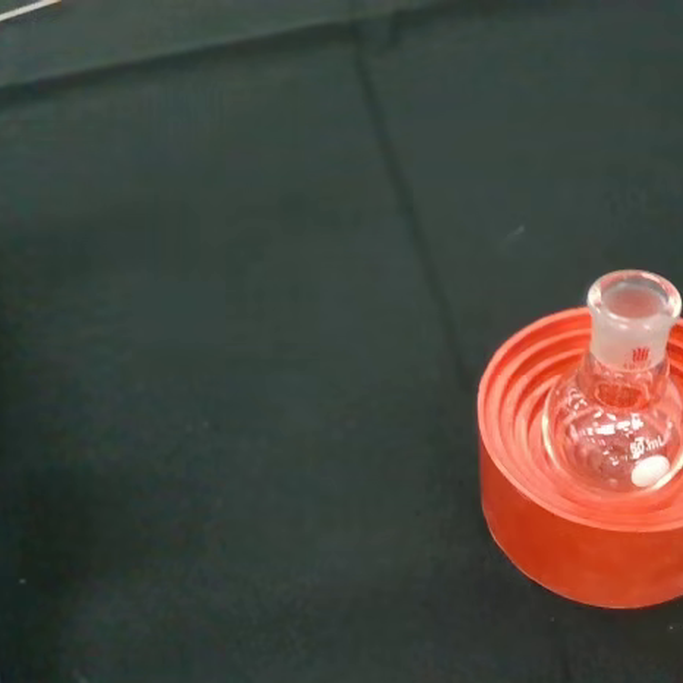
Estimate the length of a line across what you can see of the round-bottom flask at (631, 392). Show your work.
Actual size: about 6.9 cm
Edge pixels: (595, 487), (672, 286)
Size in the image = sqrt((672 - 595)^2 + (487 - 286)^2) = 215 px
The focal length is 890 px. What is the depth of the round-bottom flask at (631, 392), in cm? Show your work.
Depth = focal length * actual size / size in the image = 890 * 6.9 / 215 = 28.6 cm
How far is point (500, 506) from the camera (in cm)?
29.8
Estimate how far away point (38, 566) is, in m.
0.327
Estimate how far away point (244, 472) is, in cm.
34.6
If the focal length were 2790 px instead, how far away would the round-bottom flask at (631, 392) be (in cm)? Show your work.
Depth = focal length * actual size / size in the image = 2790 * 6.9 / 215 = 89.5 cm
